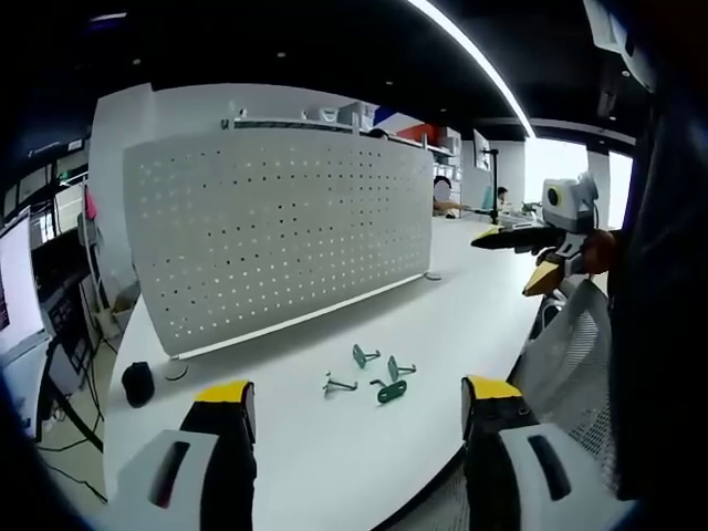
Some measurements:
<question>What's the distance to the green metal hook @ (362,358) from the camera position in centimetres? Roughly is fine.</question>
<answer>Approx. 34cm.</answer>
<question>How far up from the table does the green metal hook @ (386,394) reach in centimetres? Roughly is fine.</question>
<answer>Approx. 2cm.</answer>
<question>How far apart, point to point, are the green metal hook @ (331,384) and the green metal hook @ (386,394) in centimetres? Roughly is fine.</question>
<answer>Approx. 8cm.</answer>
